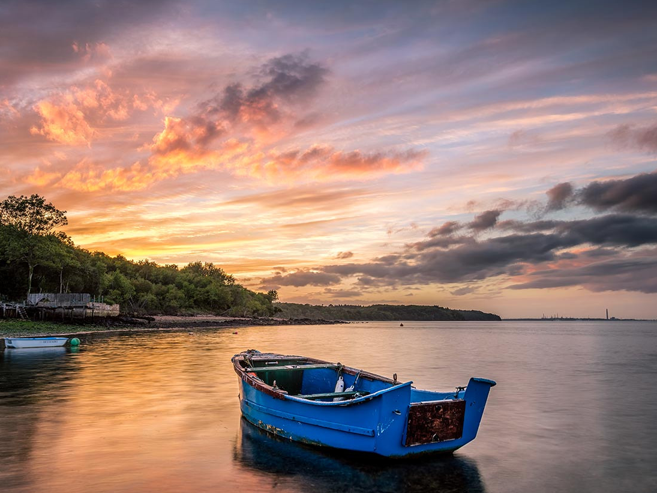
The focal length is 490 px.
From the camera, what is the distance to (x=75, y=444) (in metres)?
13.4

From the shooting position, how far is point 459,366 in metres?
43.3

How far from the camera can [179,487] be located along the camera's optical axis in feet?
32.8

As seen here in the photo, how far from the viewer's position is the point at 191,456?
12.5 m

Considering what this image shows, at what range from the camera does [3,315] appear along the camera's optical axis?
62.5 meters

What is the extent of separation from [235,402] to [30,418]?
7662 millimetres

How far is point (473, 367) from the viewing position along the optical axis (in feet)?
140

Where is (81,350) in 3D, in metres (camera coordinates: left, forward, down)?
(22.26, 43.27, 9.47)

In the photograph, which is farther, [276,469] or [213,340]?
[213,340]

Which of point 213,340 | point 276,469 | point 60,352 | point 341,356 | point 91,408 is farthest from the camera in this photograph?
point 213,340

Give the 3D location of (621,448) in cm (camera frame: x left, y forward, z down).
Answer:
(-883, 1521, 612)

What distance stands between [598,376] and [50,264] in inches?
3008

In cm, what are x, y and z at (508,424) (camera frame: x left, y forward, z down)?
(-663, 1841, 662)

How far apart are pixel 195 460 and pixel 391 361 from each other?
37285mm

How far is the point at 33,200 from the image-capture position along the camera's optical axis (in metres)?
74.8

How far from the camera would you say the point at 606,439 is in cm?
1644

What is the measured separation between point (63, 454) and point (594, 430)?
56.8 ft

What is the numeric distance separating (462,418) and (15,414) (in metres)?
15.4

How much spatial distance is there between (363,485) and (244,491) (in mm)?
2438

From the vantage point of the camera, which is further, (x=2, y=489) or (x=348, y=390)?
(x=348, y=390)

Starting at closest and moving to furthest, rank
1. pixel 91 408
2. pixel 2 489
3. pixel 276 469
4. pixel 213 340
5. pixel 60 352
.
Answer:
pixel 2 489
pixel 276 469
pixel 91 408
pixel 60 352
pixel 213 340

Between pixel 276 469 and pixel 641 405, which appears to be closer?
pixel 276 469

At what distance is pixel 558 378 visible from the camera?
35169 mm
